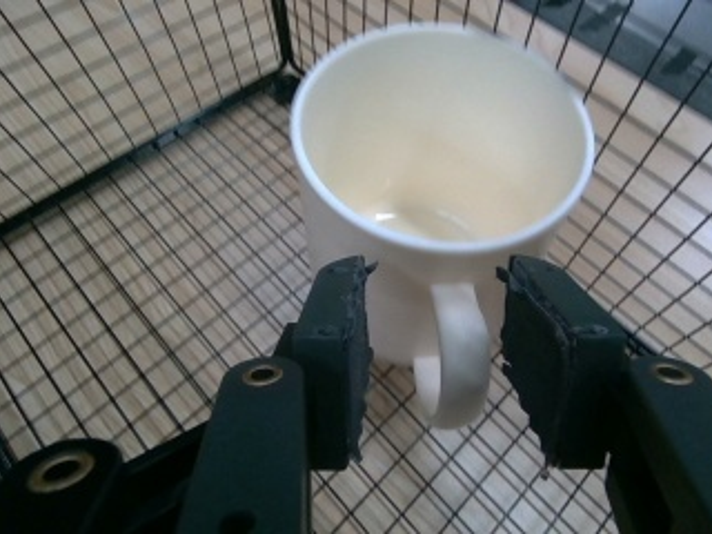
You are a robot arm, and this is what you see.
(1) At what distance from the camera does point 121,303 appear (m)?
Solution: 0.214 m
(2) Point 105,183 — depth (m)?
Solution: 0.247 m
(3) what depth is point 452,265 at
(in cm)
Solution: 11.0 cm
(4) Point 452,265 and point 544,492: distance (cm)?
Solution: 10.9 cm
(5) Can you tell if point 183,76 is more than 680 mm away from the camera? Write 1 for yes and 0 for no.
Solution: 0
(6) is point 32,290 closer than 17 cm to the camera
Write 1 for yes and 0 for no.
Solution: 0
